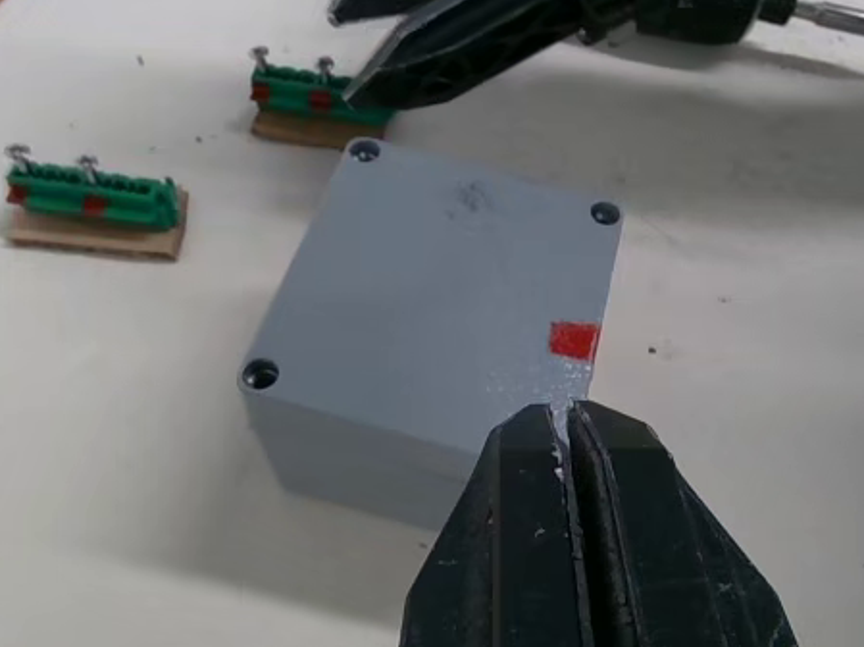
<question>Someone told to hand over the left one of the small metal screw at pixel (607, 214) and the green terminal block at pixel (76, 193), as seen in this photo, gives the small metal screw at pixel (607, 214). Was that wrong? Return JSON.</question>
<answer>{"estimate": "yes"}</answer>
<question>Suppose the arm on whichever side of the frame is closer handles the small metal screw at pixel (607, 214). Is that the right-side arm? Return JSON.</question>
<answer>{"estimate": "yes"}</answer>
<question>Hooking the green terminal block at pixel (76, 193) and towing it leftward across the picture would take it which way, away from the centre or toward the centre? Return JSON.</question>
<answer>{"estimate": "away from the centre"}</answer>
